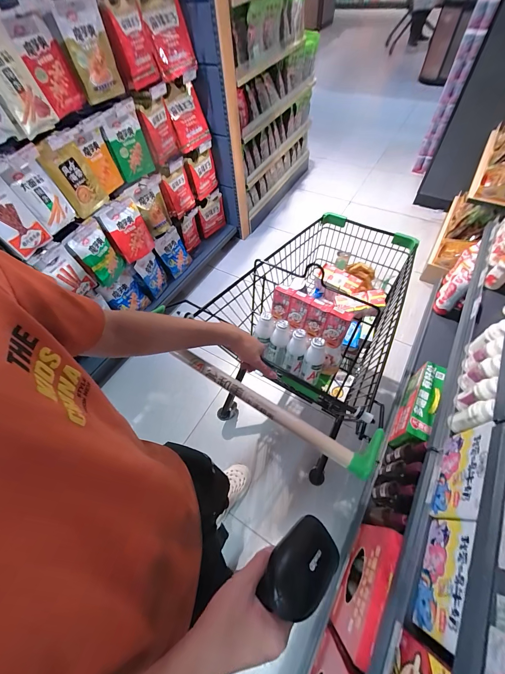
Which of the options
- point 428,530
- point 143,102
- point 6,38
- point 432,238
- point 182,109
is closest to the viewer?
point 428,530

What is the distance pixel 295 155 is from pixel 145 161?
62.74 inches

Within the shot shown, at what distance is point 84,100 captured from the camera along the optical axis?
1.036 metres

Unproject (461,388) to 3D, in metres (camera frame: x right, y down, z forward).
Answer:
(0.668, 0.163, 0.862)

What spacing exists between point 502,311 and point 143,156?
1.673 meters

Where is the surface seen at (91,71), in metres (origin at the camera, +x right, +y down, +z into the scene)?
(-0.594, -0.979, 0.997)

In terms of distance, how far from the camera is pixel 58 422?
0.240m

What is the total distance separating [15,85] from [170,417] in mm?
1380

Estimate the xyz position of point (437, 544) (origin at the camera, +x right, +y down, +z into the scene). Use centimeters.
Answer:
(43.8, 49.0, 63.8)

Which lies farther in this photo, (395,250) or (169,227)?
(169,227)

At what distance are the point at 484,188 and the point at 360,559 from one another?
1.704 m

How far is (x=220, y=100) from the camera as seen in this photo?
1.389 meters

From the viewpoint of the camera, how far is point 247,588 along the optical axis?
0.955 feet

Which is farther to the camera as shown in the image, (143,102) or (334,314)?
(143,102)

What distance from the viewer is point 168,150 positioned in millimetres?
1396

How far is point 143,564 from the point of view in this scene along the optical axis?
29.6 cm

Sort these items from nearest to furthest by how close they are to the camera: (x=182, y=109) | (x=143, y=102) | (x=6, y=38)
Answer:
(x=6, y=38), (x=143, y=102), (x=182, y=109)

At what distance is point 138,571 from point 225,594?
9.6 cm

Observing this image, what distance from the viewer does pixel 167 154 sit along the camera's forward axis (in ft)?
4.564

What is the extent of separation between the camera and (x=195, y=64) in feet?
4.177

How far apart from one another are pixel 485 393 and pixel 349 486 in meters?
0.665

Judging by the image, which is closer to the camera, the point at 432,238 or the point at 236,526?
the point at 236,526

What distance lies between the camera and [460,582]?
522mm
